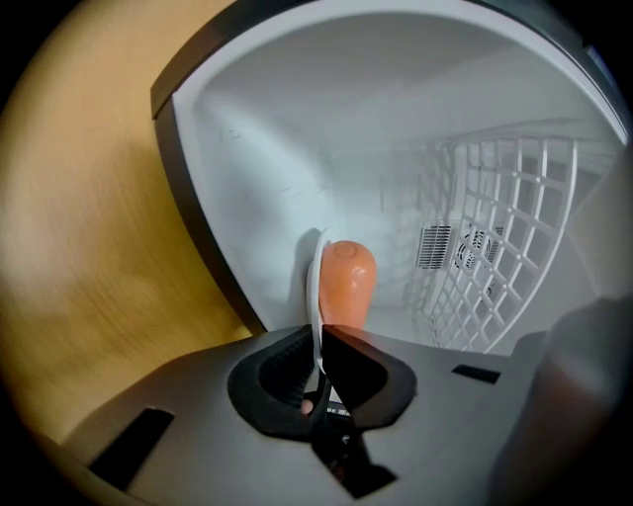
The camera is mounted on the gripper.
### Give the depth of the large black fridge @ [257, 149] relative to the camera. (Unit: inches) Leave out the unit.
2.5

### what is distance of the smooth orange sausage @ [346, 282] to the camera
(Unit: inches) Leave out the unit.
4.3

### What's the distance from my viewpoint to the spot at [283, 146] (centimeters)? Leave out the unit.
8.3

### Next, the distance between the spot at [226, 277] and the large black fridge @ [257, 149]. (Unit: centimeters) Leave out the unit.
6.8

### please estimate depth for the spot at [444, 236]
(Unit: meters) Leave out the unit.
0.212

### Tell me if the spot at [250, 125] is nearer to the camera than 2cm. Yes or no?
No.

